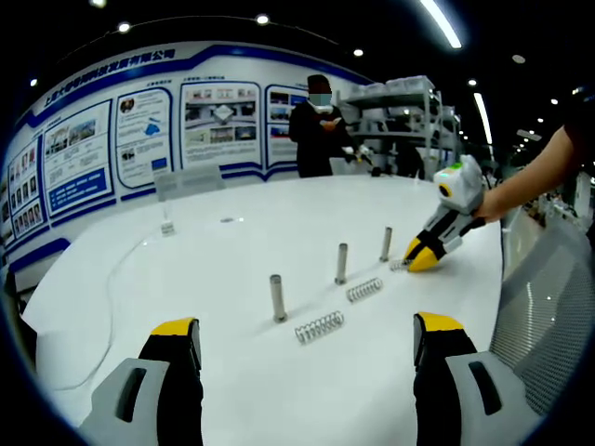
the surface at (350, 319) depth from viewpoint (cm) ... 20.2
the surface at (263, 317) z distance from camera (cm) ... 20.7
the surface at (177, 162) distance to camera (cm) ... 169.3
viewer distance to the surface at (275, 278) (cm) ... 18.5
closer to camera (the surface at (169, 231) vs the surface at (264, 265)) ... surface at (264, 265)
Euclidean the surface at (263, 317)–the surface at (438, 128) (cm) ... 298.7
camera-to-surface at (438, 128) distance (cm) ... 198.9
